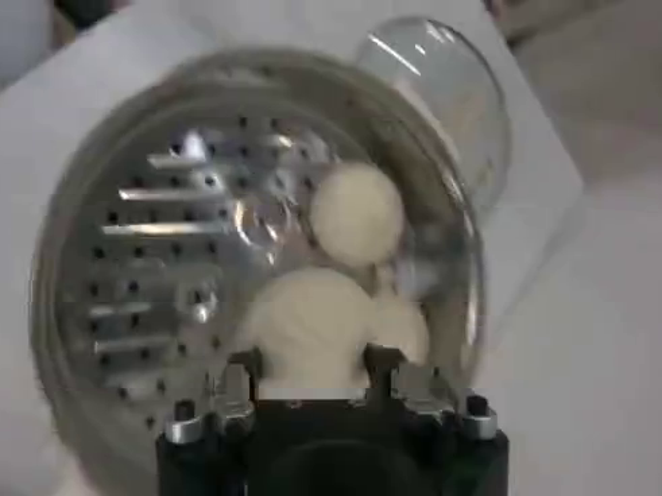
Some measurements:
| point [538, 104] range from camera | 28 in. |
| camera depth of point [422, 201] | 14 in. |
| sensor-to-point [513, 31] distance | 52 in. |
